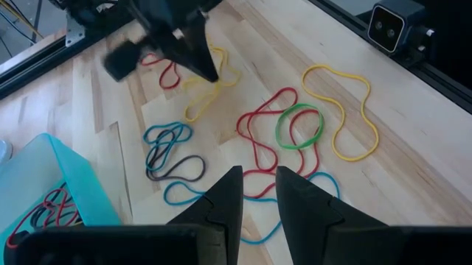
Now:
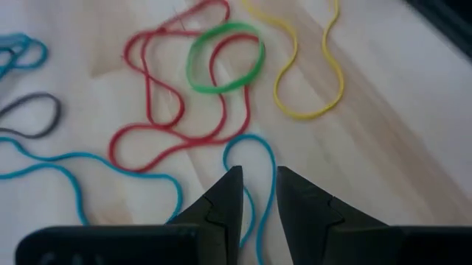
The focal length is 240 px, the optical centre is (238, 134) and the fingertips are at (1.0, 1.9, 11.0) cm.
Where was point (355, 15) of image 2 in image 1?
[381, 90]
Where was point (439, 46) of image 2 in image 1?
[444, 106]
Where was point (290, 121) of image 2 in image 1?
[345, 162]
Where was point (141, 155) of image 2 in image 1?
[256, 188]
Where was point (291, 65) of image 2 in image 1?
[342, 126]
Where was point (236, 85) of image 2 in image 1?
[308, 143]
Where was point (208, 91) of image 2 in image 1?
[291, 148]
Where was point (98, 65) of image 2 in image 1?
[222, 136]
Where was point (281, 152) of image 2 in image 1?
[341, 182]
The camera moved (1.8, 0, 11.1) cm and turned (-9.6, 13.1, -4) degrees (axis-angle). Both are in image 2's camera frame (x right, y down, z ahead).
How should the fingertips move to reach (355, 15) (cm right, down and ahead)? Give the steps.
Match in image 1: (381, 90)
Lens distortion: small
Without the rotation = (381, 90) rotated by (9.6, -13.1, 4) degrees = (322, 61)
Parallax in y = 61 − 15 = 46 px
Pixels from centre = 61 − 134 = -73 px
Depth = (focal length × move down − pixels from centre × move ahead) / parallax = (240 × 0 − (-73) × 11.1) / 46 = (0 − (-810.3)) / 46 = 810.3 / 46 = 17.6 cm
Right of the camera ≈ 8.7 cm
Down from the camera ≈ -8.9 cm
Offset = (right, down, depth) − fingertips = (8.7, -8.9, 17.6) − (1.0, 1.9, 11.0) = (7.7, -10.8, 6.6) cm
Between the fingers? no
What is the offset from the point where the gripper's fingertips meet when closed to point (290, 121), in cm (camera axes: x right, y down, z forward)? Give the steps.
Match in image 1: (345, 162)
Lens distortion: small
Without the rotation = (345, 162) rotated by (9.6, -13.1, 4) degrees = (283, 126)
Parallax in x = 283 − 290 = -7 px, too small to triangulate
Depth ≈ 14.7 cm
Right of the camera = (x − centre x) × depth / focal length = (290 − 238) × 14.7 / 240 = 3.2 cm
Down from the camera = (y − centre y) × depth / focal length = (121 − 134) × 14.7 / 240 = -0.8 cm
Offset = (right, down, depth) − fingertips = (3.2, -0.8, 14.7) − (1.0, 1.9, 11.0) = (2.2, -2.7, 3.7) cm
Between the fingers? no
